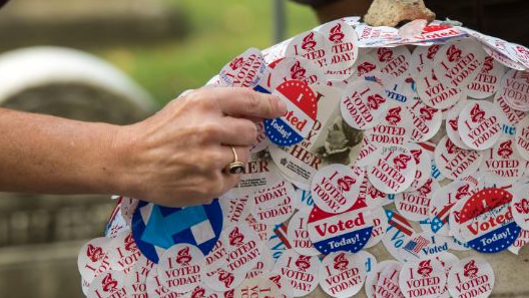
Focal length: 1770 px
Which of these two is further from the camera: the blue sticker seen at 175,227, the blurred tombstone seen at 17,240? Reply in plain English.
Between the blue sticker seen at 175,227 and the blurred tombstone seen at 17,240, the one lying at greater depth is the blurred tombstone.
how long the blue sticker seen at 175,227 is? Reply in plain English.
The estimate for the length of the blue sticker seen at 175,227 is 0.2 ft.
From the blurred tombstone seen at 17,240, how far is the blue sticker seen at 175,227? Reply in plain English.
The distance from the blurred tombstone seen at 17,240 to the blue sticker seen at 175,227 is 4.6 ft.
